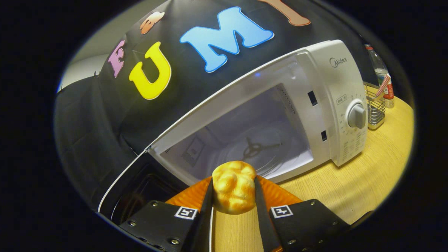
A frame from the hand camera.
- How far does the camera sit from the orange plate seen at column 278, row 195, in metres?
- 0.082 m.
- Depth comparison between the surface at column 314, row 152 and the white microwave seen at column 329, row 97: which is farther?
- The surface at column 314, row 152.
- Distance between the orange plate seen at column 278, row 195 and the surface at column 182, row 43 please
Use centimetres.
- 66.7 cm.
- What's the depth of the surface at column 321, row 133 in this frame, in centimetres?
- 14.6 cm.
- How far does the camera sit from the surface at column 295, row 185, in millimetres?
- 188 mm.
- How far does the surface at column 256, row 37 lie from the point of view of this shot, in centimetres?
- 36.1 cm.
